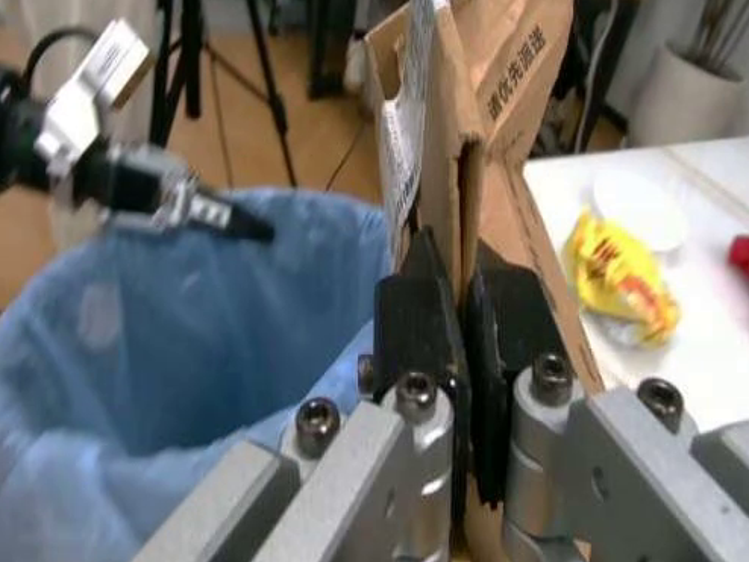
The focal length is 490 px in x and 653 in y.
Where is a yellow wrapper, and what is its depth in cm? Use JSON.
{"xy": [617, 281], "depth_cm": 38.8}
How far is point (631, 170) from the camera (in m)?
0.60
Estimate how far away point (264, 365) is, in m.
0.40
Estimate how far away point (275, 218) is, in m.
0.37
